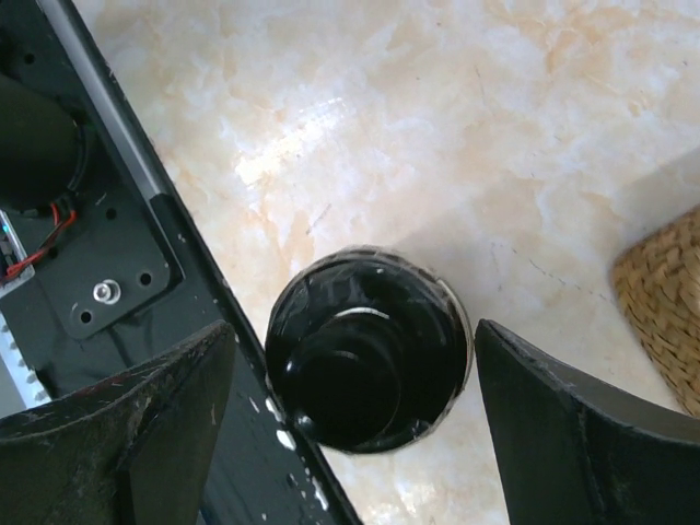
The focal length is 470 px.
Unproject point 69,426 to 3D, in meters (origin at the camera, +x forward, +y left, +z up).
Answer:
(0.072, 0.042, -0.025)

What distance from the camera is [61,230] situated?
0.850 ft

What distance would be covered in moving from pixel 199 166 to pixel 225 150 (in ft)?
0.056

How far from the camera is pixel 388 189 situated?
0.238 metres

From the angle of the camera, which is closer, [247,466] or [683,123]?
[683,123]

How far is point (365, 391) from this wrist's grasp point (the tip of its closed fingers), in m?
0.044

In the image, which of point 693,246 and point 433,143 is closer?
point 693,246

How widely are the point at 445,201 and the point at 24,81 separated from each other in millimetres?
244

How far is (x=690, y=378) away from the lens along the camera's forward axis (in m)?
0.179

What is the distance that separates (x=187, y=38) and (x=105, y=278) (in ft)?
0.450

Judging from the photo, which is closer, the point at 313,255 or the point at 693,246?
the point at 693,246

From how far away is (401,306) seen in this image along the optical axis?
0.119 m

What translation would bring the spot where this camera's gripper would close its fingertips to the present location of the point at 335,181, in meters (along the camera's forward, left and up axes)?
(0.095, 0.009, 0.063)

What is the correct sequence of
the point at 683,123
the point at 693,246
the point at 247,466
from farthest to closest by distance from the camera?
the point at 247,466 > the point at 683,123 > the point at 693,246

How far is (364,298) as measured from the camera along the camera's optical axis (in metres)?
0.121

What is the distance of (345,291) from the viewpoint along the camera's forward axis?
123 mm

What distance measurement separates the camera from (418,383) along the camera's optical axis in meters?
0.117

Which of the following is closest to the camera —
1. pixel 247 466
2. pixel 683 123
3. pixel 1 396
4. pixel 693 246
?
pixel 693 246

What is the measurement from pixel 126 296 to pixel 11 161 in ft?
0.265

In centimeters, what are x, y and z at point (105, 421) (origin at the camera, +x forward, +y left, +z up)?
(7.7, 3.9, -2.6)

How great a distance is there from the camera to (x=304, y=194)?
246 mm

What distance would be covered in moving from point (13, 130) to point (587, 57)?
26.4 centimetres

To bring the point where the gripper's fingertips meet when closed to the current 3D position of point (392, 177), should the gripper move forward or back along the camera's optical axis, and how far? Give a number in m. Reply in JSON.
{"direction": "forward", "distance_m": 0.089}

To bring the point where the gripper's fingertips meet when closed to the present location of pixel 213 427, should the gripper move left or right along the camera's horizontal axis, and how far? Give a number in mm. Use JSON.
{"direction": "left", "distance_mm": 38}

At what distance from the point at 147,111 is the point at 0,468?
0.247 metres

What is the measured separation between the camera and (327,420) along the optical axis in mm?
109

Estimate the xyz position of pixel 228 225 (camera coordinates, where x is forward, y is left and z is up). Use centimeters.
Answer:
(25.4, 6.4, 1.9)
